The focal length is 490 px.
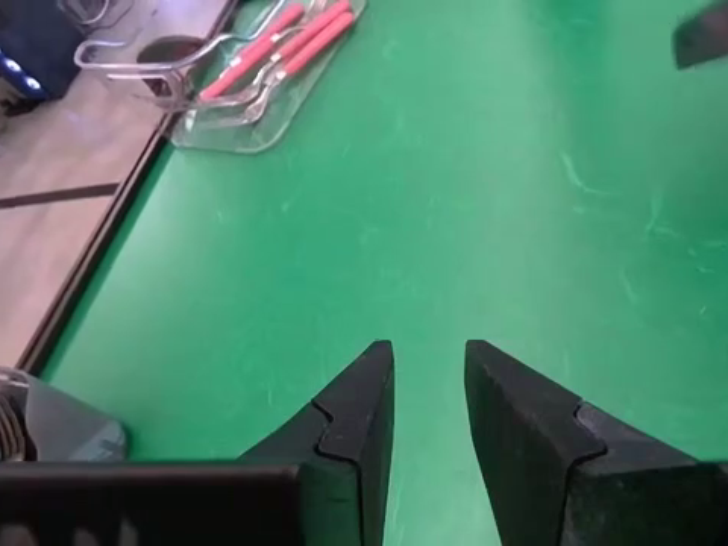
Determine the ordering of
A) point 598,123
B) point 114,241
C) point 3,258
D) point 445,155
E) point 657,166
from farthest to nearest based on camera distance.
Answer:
point 3,258 → point 114,241 → point 445,155 → point 598,123 → point 657,166

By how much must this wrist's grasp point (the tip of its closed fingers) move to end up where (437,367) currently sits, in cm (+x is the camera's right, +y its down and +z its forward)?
(2.7, 3.4, 16.9)

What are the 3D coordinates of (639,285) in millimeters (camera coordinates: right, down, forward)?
(147, 7, 255)

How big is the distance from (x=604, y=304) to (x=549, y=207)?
7.4 centimetres

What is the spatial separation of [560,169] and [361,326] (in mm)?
164

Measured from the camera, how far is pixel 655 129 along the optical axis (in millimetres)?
300

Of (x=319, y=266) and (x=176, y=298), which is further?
(x=176, y=298)

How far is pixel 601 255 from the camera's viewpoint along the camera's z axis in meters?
0.27

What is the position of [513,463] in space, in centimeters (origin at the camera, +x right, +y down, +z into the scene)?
(2.4, 3.0, 7.6)

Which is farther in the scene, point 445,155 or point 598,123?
point 445,155

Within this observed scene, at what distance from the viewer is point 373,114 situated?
416mm

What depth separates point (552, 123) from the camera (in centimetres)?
33.5

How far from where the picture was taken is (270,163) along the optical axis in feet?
1.43

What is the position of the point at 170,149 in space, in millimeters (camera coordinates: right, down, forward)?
(-196, -126, 508)

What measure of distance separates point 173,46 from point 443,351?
0.47 m

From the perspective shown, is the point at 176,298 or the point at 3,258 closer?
the point at 176,298

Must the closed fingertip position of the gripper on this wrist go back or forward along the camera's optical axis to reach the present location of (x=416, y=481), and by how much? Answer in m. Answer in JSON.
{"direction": "forward", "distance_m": 0.141}

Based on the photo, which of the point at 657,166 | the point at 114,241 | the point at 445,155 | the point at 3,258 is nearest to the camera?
the point at 657,166

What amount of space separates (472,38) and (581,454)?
1.404 ft

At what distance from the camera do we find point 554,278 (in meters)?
0.28

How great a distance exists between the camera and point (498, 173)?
1.091ft

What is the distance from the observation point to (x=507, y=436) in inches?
3.07

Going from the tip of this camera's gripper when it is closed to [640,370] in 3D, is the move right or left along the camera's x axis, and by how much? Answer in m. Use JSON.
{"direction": "right", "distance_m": 0.121}

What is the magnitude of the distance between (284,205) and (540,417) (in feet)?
1.15

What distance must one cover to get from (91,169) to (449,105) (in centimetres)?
234.3

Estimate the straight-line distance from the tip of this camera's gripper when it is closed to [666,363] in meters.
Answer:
0.18

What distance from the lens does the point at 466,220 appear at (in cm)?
32.3
